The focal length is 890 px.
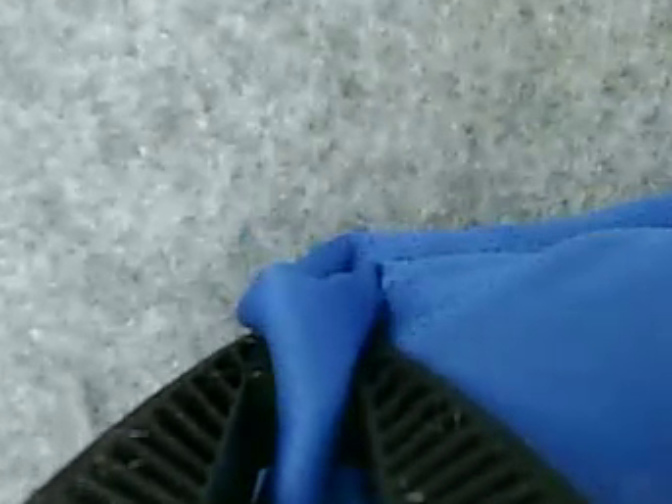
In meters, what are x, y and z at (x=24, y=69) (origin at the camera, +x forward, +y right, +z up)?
(0.116, -0.041, 0.024)

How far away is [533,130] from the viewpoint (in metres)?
0.128

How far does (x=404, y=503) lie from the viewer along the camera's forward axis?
0.312 feet

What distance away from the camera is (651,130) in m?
0.130

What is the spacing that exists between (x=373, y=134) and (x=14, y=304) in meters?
0.053

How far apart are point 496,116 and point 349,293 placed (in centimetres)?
3.3

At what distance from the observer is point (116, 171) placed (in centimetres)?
11.9

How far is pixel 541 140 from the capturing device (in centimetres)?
12.8

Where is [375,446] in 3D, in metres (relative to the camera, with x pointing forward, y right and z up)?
(0.104, 0.005, -0.022)

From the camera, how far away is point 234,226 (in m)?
0.122

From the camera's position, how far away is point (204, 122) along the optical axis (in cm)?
12.0

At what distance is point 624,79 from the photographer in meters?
0.129

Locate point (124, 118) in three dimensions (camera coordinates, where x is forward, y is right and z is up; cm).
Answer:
(11.9, -2.8, 1.8)

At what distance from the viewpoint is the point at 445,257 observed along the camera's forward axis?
0.123 metres

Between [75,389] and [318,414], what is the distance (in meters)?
0.033

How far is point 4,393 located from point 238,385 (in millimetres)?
32

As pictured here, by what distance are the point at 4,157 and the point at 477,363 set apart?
6.9 centimetres

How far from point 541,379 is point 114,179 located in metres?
0.064
